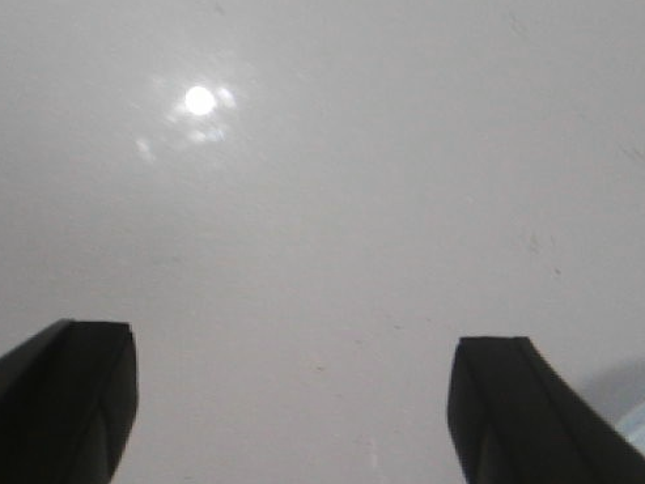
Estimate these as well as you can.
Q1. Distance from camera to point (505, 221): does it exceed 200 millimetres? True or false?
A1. True.

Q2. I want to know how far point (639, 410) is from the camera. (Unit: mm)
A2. 318 millimetres.

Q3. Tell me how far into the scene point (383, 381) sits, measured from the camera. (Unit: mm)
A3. 328 millimetres.

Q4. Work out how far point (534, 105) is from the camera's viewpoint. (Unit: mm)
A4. 348 millimetres.

